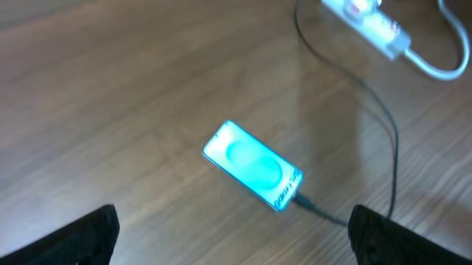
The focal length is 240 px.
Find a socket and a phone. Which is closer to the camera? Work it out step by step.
Socket: pixel (369, 18), depth ≈ 47.9 cm
Phone: pixel (254, 165), depth ≈ 35.2 cm
Depths: 35.2 < 47.9
Closer to the camera: phone
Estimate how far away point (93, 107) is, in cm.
35.6
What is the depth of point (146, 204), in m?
0.320
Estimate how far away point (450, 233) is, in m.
0.371
